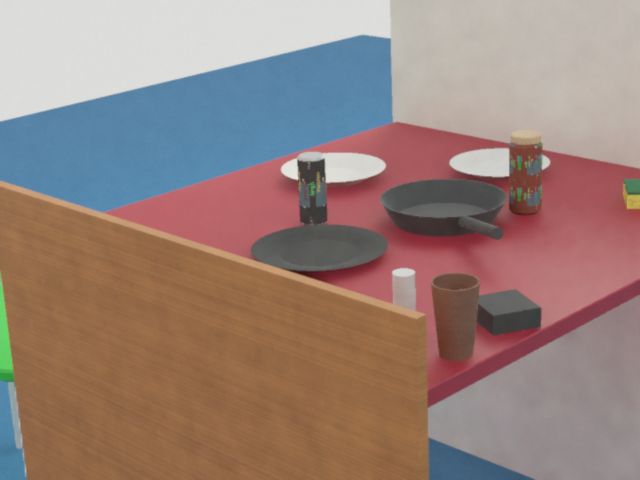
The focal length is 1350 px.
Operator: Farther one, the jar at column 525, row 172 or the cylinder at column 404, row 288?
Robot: The jar.
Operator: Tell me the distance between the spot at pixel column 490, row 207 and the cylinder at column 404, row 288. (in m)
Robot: Approx. 0.5 meters.
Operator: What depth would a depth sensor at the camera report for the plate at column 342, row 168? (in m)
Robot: Approx. 2.9 meters.
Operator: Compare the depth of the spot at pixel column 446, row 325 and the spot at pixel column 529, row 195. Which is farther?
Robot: The spot at pixel column 529, row 195.
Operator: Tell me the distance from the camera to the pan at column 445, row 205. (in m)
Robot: Approx. 2.6 meters.
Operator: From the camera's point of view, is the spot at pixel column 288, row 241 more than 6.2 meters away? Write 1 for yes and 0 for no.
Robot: 0
